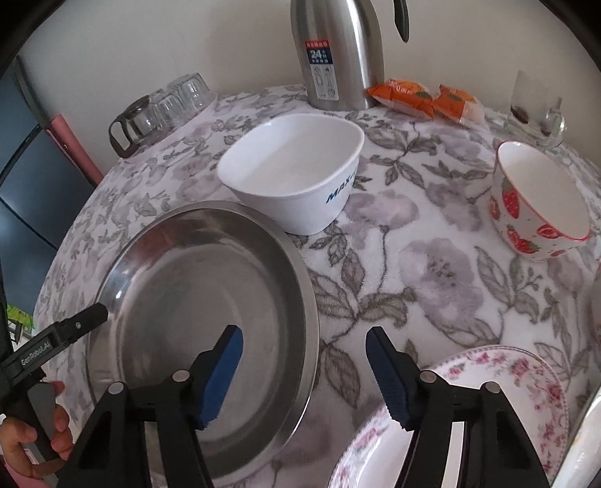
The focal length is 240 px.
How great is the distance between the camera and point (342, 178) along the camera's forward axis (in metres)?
0.15

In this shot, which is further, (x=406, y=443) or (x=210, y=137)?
(x=210, y=137)

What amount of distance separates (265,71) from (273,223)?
464 mm

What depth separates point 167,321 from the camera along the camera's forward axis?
18.4 cm

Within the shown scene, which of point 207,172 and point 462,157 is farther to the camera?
point 207,172

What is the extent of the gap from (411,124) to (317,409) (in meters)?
0.33

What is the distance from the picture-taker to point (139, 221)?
0.28m

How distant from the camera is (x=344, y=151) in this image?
0.614 ft

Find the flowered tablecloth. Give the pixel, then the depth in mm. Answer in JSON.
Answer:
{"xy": [413, 264], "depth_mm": 165}

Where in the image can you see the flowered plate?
[530,406]

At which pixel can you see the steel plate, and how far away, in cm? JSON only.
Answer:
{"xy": [199, 322], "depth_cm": 17.7}

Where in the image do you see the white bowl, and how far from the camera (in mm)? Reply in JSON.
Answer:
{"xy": [294, 168], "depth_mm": 244}

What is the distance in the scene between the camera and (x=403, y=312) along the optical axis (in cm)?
14.9

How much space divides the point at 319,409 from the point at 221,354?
8.9 centimetres

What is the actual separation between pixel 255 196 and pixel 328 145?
0.10m

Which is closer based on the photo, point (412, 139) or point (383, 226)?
point (383, 226)

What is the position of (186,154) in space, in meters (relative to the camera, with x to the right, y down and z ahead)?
(-0.187, -0.152, 0.346)

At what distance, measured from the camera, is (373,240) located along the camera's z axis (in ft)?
0.60

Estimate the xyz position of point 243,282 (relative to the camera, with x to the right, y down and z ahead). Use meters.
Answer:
(-0.046, 0.031, 0.189)

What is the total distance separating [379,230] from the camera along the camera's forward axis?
0.19 metres

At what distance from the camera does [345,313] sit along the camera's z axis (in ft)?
0.52
